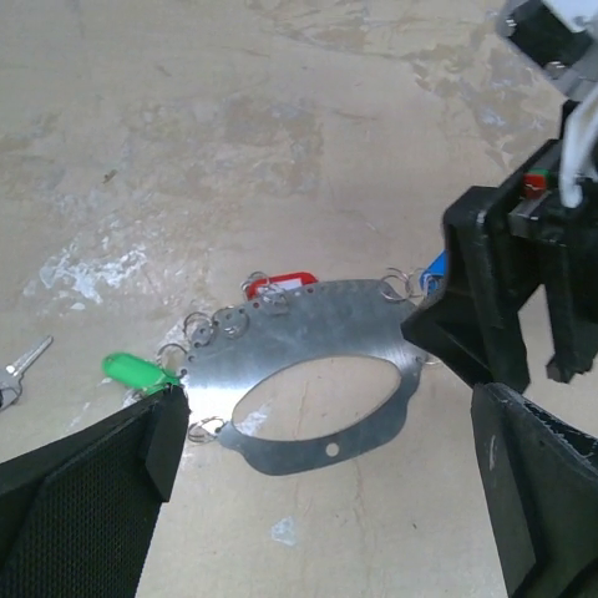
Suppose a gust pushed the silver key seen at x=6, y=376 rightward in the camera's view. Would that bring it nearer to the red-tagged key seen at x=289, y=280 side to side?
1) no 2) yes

2

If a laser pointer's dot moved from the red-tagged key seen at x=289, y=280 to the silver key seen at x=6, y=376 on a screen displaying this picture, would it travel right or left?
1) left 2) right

1

